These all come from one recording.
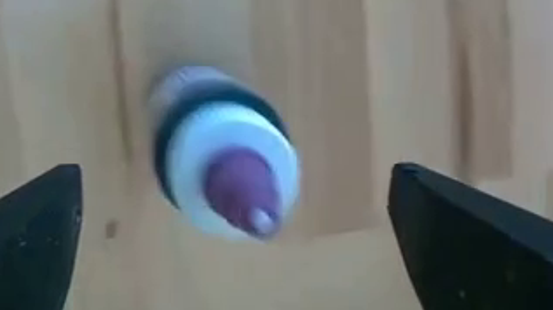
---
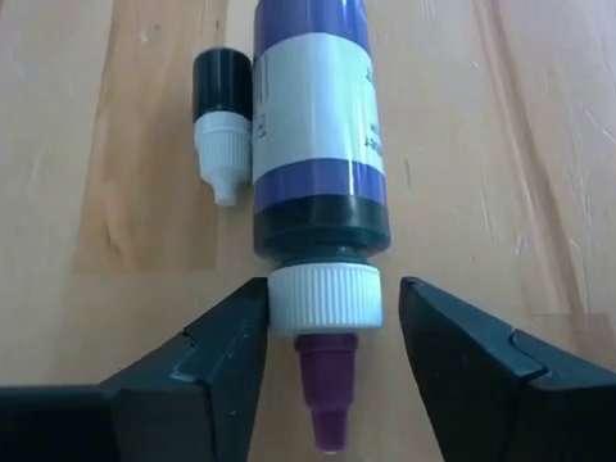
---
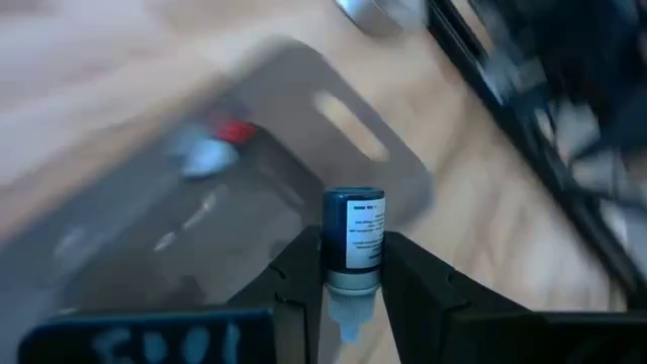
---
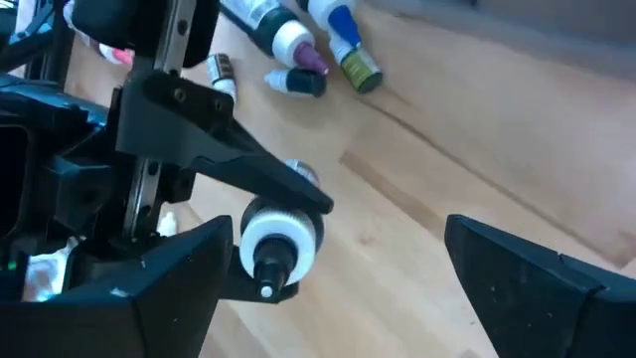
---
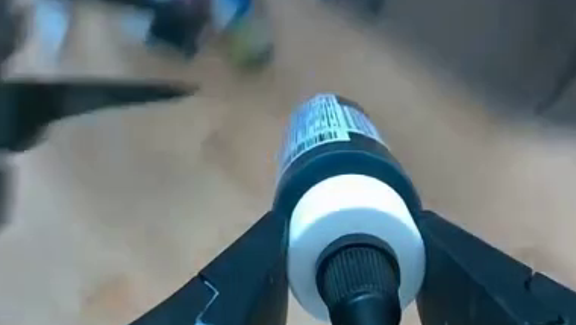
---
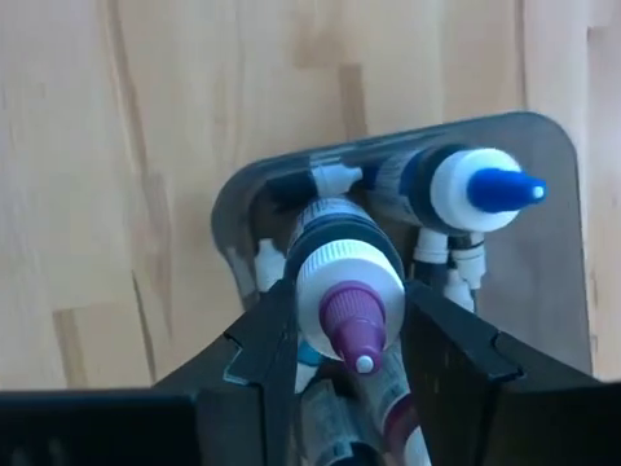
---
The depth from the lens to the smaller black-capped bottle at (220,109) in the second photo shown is 4.6 inches.
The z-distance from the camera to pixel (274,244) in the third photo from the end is 4.3 inches.
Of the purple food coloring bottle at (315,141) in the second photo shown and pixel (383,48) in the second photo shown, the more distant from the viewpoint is pixel (383,48) in the second photo shown.
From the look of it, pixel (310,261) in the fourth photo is 4.5 inches from the camera.
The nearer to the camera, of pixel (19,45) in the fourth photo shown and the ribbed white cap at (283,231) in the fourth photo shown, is the ribbed white cap at (283,231) in the fourth photo shown.
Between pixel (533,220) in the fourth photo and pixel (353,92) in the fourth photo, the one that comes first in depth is pixel (533,220) in the fourth photo.
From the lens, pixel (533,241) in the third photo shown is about 16.0 inches away.
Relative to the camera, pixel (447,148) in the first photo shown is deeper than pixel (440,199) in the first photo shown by 5.6 inches.
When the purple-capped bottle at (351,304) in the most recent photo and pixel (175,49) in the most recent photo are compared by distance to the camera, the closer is the purple-capped bottle at (351,304) in the most recent photo.
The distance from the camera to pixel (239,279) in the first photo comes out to 9.0 inches.
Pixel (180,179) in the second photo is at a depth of 5.3 inches.
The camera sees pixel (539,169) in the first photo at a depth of 10.0 inches.
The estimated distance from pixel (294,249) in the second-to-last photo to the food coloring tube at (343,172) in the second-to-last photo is 0.8 inches.
